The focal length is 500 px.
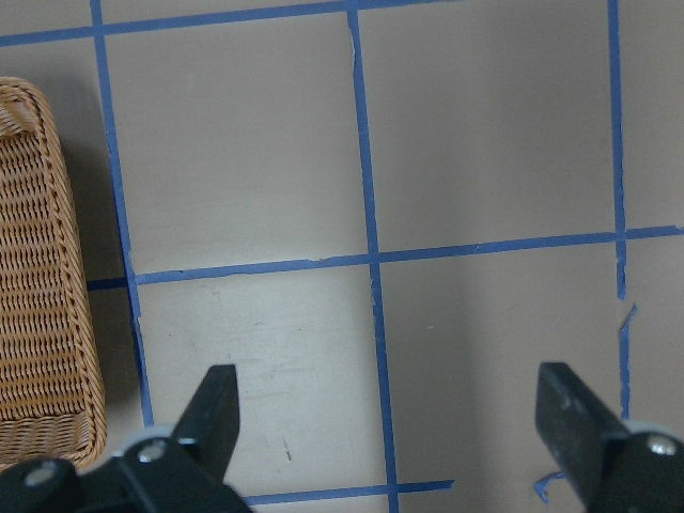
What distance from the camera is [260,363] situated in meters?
0.492

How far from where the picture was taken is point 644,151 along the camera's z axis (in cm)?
47.2

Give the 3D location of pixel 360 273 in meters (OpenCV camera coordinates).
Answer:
(0.010, 0.018, 0.484)

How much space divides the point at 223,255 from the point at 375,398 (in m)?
0.204

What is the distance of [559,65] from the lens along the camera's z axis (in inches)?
18.31

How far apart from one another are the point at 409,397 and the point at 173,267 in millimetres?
263

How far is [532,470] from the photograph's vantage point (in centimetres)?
50.2

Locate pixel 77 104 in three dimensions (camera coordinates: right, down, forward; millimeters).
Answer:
(-257, -142, 469)

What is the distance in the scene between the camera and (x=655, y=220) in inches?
18.84

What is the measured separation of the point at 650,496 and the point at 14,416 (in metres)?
0.553

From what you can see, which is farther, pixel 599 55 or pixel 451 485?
pixel 451 485

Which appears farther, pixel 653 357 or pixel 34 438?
pixel 653 357

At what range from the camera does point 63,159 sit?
0.427m

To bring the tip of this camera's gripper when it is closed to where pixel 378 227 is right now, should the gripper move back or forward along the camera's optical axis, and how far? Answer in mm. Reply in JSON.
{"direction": "forward", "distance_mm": 320}

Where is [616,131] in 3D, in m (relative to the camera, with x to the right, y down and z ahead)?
(0.250, -0.116, 0.471)

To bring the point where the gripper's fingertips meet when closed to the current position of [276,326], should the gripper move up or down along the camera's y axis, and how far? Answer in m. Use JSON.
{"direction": "down", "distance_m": 0.031}

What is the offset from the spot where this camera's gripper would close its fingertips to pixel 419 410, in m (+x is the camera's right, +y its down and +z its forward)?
(0.057, 0.116, 0.337)

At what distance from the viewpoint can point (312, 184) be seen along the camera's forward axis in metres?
0.475

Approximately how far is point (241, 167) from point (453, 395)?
0.304 meters

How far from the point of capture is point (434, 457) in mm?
501

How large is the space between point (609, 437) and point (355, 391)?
0.403 metres

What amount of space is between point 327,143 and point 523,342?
0.270 metres

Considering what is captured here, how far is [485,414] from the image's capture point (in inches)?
19.55

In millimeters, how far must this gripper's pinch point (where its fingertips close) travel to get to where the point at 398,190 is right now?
334
